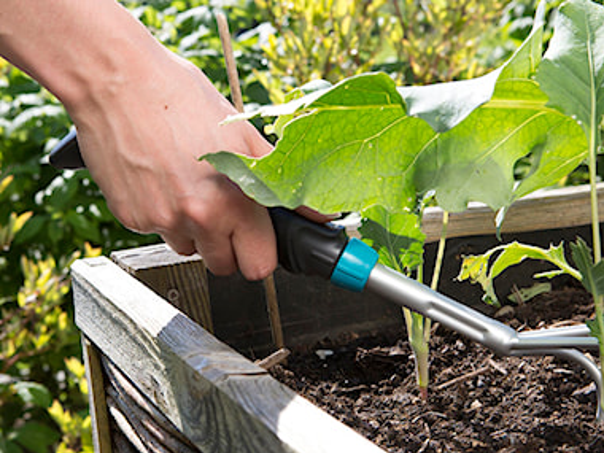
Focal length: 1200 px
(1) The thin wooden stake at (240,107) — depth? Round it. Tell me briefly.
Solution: The distance between the lens and the thin wooden stake at (240,107) is 0.68 m.
